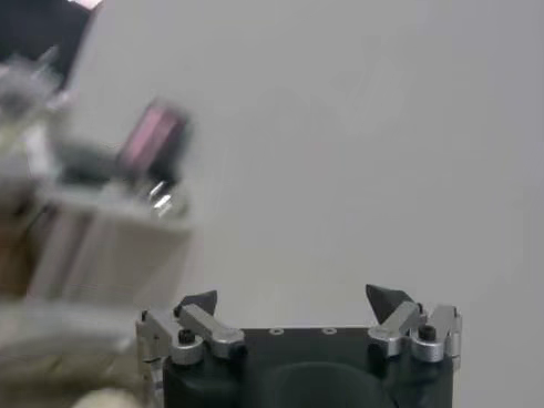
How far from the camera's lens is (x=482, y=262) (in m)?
0.444

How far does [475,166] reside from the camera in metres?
0.487

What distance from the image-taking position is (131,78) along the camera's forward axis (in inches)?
57.27

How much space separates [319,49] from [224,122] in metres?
0.341

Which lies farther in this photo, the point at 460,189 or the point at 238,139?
the point at 238,139

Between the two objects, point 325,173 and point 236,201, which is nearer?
point 325,173

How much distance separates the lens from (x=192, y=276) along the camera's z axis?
0.920 metres

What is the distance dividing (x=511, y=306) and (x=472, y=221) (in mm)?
112

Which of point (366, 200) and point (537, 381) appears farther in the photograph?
point (366, 200)

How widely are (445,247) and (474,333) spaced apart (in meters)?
0.110

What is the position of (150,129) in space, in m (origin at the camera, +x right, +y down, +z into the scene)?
(-0.412, -0.253, 1.251)

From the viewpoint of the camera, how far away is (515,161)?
45.2cm

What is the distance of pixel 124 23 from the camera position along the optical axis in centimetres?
160.0

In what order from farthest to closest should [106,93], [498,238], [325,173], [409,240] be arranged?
[106,93], [325,173], [409,240], [498,238]

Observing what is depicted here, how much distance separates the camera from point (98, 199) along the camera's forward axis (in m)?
0.871

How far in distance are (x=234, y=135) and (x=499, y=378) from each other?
2.520 feet

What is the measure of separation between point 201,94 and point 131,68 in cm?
48.4

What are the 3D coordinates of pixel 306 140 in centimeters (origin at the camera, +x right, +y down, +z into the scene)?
(7.0, -13.0, 75.4)

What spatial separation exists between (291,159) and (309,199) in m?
0.114

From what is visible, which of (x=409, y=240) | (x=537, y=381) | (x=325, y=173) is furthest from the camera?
(x=325, y=173)

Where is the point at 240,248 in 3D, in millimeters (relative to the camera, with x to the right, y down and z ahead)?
(-68, 98, 805)

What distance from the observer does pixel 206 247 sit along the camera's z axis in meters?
0.909

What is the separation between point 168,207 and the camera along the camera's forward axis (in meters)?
0.980
